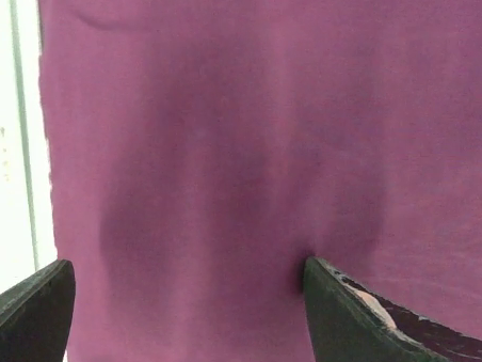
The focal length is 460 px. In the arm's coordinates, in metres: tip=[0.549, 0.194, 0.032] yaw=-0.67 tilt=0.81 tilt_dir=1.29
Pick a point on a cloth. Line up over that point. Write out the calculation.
Cloth: at (363, 110)
Going straight down, the gripper lands at: (203, 259)
Offset right in the image ≈ 0.051 m
Offset up in the image ≈ 0.050 m
Image right, in the arm's axes = (cos(yaw), sin(yaw)) = (cos(-0.67), sin(-0.67)) = (0.784, -0.621)
Image up, in the arm's axes = (-sin(yaw), cos(yaw)) = (0.621, 0.784)
Move = offset right * image right + offset up * image up = 0.051 * (0.784, -0.621) + 0.050 * (0.621, 0.784) = (0.071, 0.008) m
Target = tip + move = (0.549, 0.194) + (0.071, 0.008) = (0.620, 0.202) m
Distance to move = sqrt(0.071^2 + 0.008^2) = 0.071 m
Lined up already (within 0.02 m)? 0.071 >= 0.02, so no
